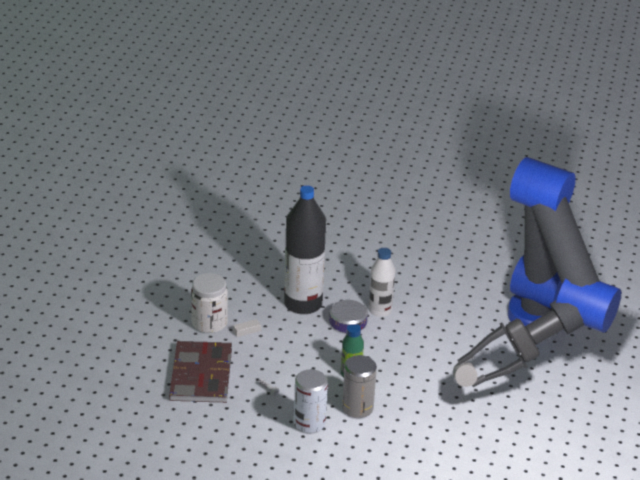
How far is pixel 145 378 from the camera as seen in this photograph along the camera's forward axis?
10.486ft

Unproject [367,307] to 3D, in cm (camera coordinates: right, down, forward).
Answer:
(10.8, 15.3, 341.4)

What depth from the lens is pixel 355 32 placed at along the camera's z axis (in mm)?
4450

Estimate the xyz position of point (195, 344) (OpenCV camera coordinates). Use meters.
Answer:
(-0.270, 0.226, 3.266)

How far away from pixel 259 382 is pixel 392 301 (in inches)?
15.28

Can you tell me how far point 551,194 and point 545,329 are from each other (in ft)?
0.90

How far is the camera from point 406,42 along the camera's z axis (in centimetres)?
441.2

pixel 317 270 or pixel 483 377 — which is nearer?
pixel 483 377

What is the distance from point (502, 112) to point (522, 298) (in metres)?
0.89

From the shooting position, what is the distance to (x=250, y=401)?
315.0cm

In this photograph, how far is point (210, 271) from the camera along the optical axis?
350.1 centimetres

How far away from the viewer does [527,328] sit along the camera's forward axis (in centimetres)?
307.4

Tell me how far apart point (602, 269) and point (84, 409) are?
1.27m

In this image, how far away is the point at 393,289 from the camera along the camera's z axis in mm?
3365

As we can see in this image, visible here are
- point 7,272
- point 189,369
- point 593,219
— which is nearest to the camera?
point 189,369

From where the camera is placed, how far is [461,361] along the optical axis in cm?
307.7

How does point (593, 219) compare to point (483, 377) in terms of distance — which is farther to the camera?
point (593, 219)
